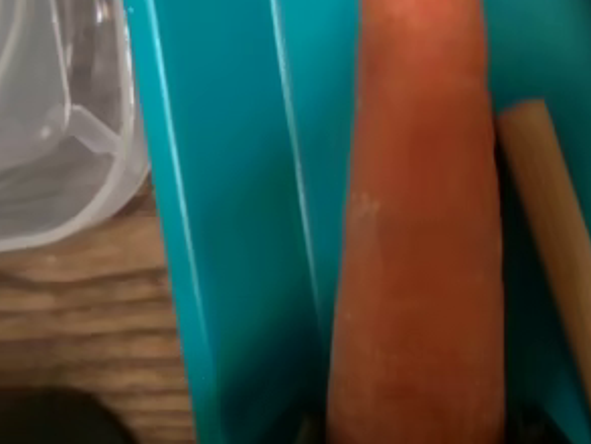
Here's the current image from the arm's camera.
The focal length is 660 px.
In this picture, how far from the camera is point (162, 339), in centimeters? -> ~12.4 centimeters
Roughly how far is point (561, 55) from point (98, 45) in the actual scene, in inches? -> ~2.8 inches
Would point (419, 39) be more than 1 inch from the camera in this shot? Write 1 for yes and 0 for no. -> 1
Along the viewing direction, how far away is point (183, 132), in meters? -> ~0.097 meters
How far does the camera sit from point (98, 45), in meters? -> ~0.109 meters
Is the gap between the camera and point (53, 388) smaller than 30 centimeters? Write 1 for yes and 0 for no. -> 1
